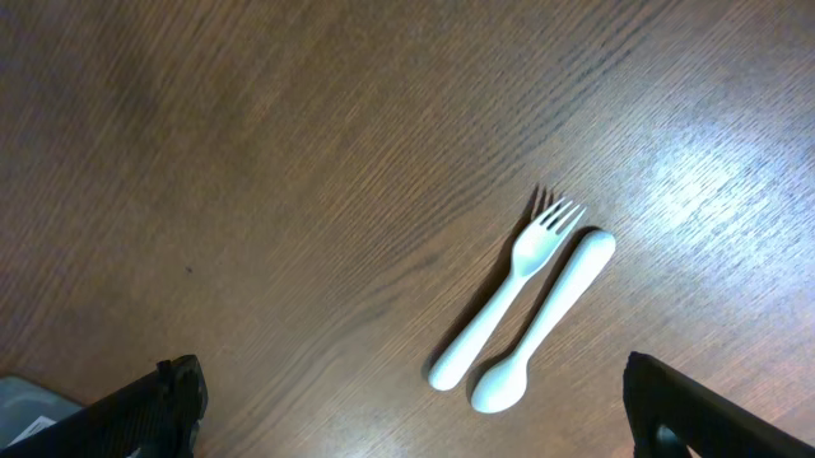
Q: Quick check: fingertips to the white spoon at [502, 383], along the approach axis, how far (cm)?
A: 14.8 cm
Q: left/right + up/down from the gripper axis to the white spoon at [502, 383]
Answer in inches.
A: 2.7 in to the right; 5.9 in down
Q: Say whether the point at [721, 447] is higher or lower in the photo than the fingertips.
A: lower
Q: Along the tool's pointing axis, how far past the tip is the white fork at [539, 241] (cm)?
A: 15.7 cm
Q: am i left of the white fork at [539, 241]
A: yes
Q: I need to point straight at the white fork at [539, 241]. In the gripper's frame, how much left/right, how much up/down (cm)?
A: 8.2 cm to the right; 4.2 cm down
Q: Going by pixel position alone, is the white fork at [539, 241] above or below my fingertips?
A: above
